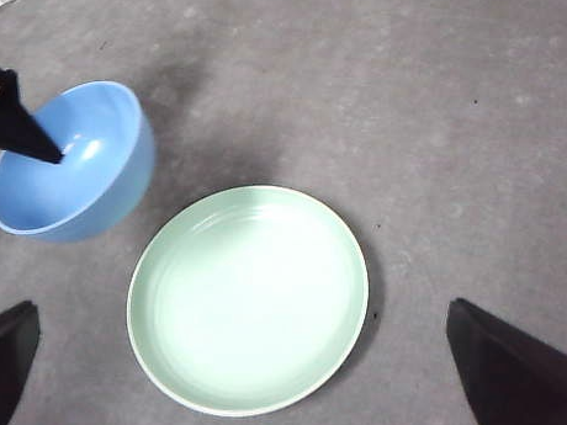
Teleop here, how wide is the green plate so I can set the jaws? 7.8 in.
